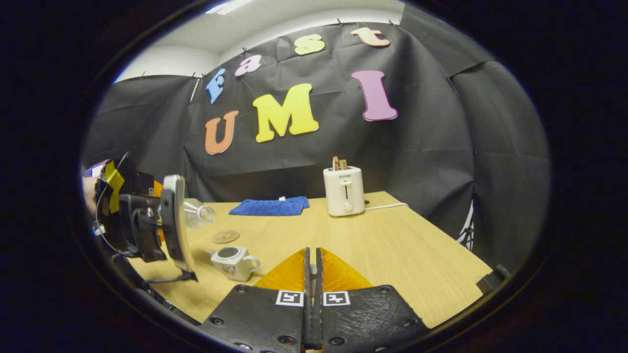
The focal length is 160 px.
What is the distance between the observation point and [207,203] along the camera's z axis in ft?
3.312

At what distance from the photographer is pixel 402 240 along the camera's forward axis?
310mm

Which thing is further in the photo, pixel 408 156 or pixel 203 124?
pixel 203 124

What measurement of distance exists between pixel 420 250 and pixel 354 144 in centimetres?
59.5

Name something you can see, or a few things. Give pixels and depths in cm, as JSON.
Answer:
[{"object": "coaster", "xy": [225, 236], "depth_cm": 42.8}]

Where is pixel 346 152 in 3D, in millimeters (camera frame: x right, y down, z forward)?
(162, -214, 730)

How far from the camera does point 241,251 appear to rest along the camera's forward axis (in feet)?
0.794

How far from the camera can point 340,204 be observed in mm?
521

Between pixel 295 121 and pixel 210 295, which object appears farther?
pixel 295 121

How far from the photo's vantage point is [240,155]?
91.6cm

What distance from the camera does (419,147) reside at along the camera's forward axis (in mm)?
611

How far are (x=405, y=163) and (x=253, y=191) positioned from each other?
85.9 centimetres

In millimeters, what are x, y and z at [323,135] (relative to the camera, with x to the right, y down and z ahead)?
(54, -309, 733)

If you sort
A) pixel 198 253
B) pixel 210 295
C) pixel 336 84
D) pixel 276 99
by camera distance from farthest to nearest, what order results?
1. pixel 276 99
2. pixel 336 84
3. pixel 198 253
4. pixel 210 295

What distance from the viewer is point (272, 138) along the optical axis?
0.831 meters

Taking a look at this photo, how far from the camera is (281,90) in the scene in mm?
756

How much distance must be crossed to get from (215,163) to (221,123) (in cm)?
34.0

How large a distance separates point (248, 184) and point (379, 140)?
77.2 cm
